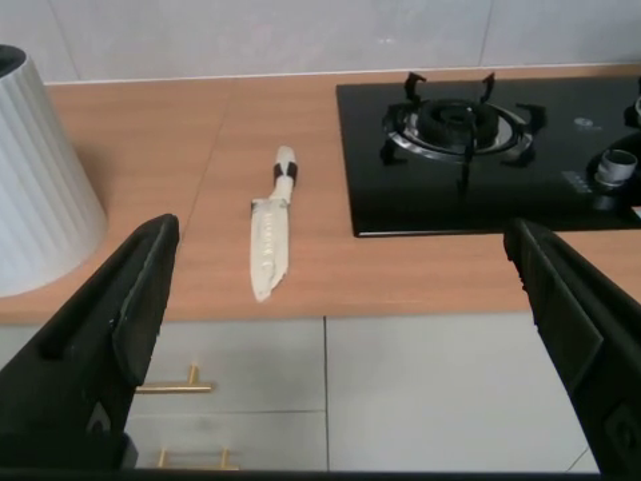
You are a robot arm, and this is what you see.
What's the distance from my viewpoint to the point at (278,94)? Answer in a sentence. In this image, the depth of the point at (278,94) is roughly 67.5 cm.
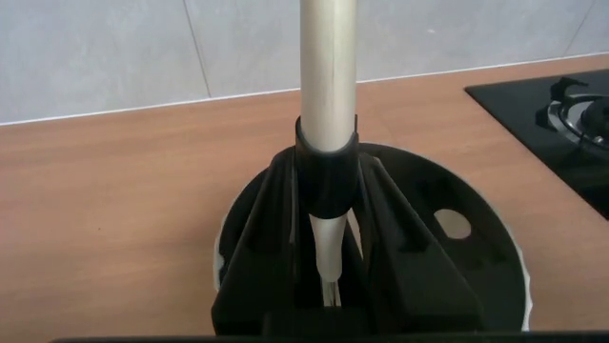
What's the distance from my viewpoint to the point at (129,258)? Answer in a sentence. In this image, the depth of the point at (129,258) is roughly 34.2 cm.
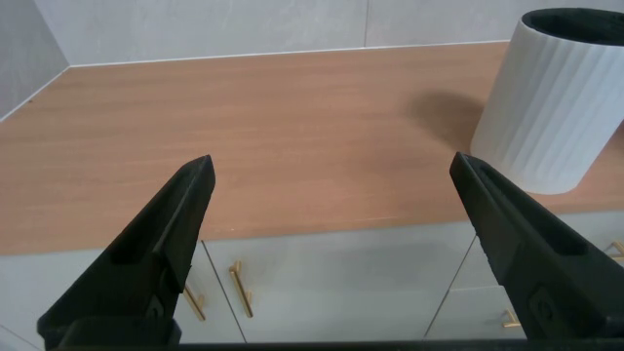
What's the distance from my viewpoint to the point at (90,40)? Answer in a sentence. In this image, the depth of the point at (90,40) is roughly 76.4 cm.
